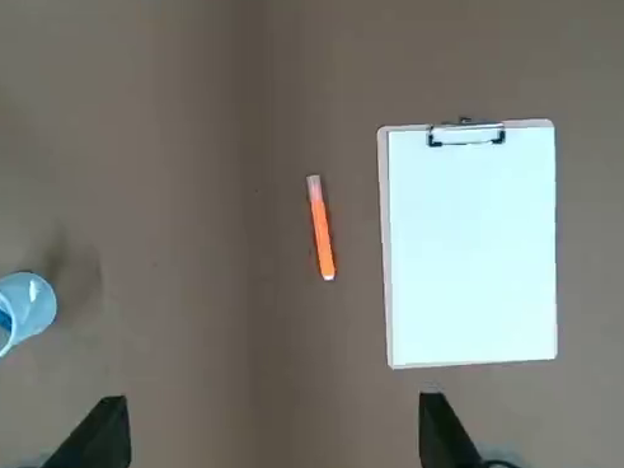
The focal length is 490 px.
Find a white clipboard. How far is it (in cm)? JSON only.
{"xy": [477, 248], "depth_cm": 62.8}
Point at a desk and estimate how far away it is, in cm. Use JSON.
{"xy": [215, 453], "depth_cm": 63.7}
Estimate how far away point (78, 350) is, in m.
0.628
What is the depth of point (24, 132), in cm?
61.2
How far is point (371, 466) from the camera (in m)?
0.642
